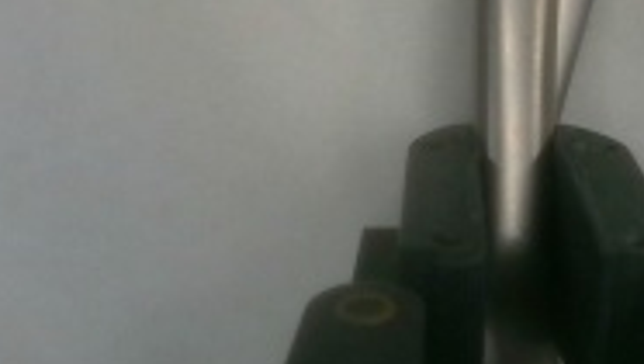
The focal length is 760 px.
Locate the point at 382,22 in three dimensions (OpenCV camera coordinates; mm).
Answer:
(10, -25, 118)

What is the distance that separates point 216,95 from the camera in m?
0.121

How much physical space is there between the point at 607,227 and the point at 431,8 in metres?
0.058

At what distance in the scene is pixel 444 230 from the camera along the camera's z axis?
74 mm

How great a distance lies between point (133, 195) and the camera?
12.2cm

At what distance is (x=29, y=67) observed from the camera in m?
0.125

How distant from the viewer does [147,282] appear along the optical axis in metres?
0.122

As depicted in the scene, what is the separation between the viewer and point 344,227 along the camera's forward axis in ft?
0.389

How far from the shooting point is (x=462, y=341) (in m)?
0.070

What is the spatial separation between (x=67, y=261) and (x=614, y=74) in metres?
0.090

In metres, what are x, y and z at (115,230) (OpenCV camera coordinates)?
(-0.031, 0.007, 0.123)

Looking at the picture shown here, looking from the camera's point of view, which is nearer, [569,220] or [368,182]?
[569,220]

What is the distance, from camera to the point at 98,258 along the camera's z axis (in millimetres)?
123

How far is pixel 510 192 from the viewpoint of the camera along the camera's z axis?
0.294 ft

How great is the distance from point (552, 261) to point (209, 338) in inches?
2.25

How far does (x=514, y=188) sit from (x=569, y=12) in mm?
24

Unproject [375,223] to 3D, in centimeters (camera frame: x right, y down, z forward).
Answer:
(0.9, 0.6, 11.8)

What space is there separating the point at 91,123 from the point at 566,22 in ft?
0.243

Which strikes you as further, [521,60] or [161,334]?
[161,334]
